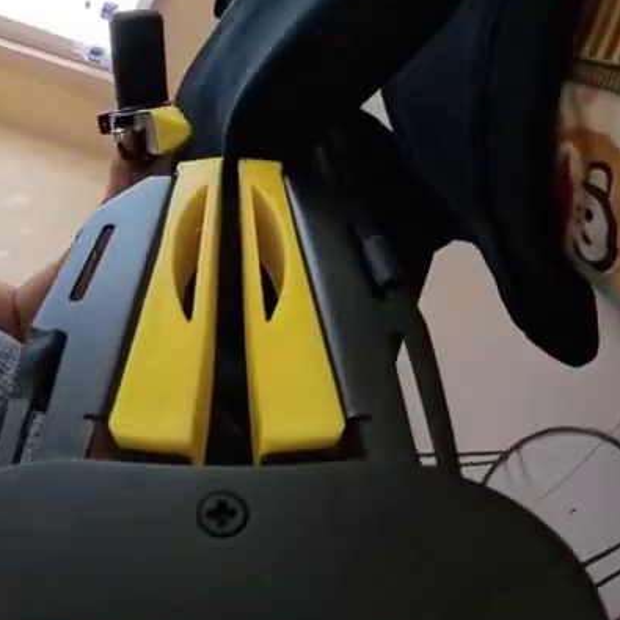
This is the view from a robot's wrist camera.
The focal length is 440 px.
Input: How far are point (x=60, y=88) and point (x=76, y=195) from each other, in meters?
Output: 0.44
Input: Next, the distance between point (x=8, y=127) and point (x=80, y=189). Report lengths in meters.
Output: 0.43
Input: Where along the depth axis is point (x=29, y=43), counting from the camera, in meters?
Output: 1.16
Input: Can you tell how far point (x=8, y=127) is from the camera, in meters?
Output: 1.23
Input: For the log: distance between point (x=63, y=207) and point (x=14, y=171), in meters?
Output: 0.22
Input: What distance separates point (x=60, y=88) from the camera, in meters?
Output: 1.23
Input: Is point (x=63, y=207) less than 0.7 metres away from where the picture was taken? Yes or no?
Output: No.
Input: is the camera less than 0.5 metres away from point (x=14, y=171)
Yes or no?
Output: No.
